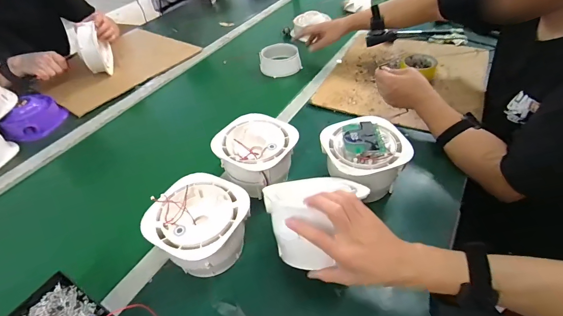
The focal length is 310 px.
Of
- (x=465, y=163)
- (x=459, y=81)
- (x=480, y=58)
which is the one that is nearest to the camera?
(x=465, y=163)

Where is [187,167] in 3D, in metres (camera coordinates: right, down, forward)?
(-0.330, 0.033, 1.104)

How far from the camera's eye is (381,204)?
56.6 cm

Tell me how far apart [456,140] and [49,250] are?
38.71 inches

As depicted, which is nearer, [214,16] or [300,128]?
[300,128]

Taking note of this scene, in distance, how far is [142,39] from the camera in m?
1.147

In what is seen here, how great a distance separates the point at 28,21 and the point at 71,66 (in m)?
0.364

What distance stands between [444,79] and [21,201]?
3.802ft

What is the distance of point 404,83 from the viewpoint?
64.3 centimetres

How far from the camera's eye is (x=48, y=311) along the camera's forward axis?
40.6 cm

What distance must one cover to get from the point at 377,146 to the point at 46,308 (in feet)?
1.740

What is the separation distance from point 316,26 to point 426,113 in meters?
0.460

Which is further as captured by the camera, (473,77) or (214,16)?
(214,16)

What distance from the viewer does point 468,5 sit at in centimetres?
76.3

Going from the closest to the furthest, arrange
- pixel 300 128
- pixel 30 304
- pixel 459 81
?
pixel 30 304
pixel 300 128
pixel 459 81

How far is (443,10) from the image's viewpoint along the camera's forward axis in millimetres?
845

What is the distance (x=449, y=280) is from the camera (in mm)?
344

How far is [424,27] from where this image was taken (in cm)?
110.3

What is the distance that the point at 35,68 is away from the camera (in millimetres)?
886

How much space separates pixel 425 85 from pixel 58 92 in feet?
3.276

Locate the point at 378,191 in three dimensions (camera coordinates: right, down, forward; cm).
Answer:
(17.3, 5.9, 56.0)

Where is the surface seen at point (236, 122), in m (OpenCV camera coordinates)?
(-0.089, -0.071, 0.625)

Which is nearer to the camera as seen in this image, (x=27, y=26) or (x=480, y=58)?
(x=480, y=58)
